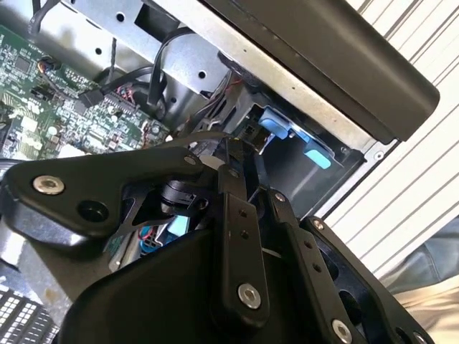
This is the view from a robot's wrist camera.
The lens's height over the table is 30.0 cm.
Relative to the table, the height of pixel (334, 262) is 22.4 cm.
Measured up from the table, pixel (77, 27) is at 0.0 cm.
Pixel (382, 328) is 25.1 cm above the table.
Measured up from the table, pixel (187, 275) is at 24.7 cm.
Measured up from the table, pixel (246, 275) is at 24.9 cm.
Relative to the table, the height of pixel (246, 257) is 24.3 cm.
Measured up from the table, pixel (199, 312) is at 25.6 cm.
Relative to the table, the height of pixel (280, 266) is 23.5 cm.
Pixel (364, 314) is 24.3 cm above the table.
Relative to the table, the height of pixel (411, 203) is 0.0 cm.
